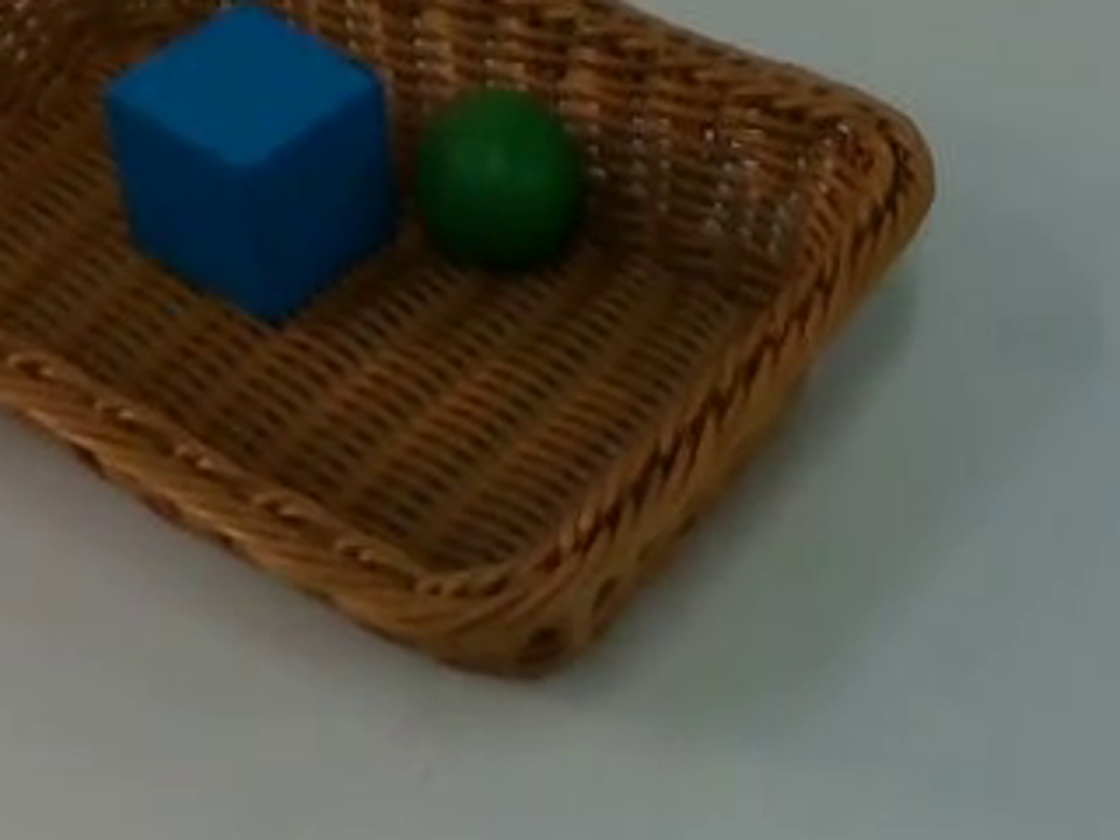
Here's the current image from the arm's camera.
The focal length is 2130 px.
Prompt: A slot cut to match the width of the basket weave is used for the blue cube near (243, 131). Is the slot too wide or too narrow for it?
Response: Too wide.

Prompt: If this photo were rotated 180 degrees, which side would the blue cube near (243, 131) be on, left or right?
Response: Right.

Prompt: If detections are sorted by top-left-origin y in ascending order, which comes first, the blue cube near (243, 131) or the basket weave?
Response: The blue cube.

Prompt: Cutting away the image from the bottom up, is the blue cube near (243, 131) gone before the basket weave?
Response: No.

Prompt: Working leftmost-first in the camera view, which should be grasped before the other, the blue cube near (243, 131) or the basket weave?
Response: The blue cube.

